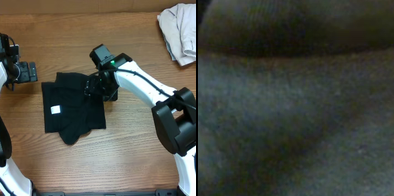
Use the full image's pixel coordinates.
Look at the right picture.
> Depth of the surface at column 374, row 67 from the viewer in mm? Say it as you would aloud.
Eighty-five millimetres
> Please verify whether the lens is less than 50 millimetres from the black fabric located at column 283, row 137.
No
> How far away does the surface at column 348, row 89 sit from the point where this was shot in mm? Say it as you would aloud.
Eighty-six millimetres
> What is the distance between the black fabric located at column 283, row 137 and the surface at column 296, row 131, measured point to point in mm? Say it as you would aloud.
Four millimetres
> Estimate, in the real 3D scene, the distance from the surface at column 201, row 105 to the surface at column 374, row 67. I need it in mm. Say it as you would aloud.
Fifty-one millimetres
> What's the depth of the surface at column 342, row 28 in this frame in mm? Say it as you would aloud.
Ninety-one millimetres
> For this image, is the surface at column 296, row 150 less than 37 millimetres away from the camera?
No
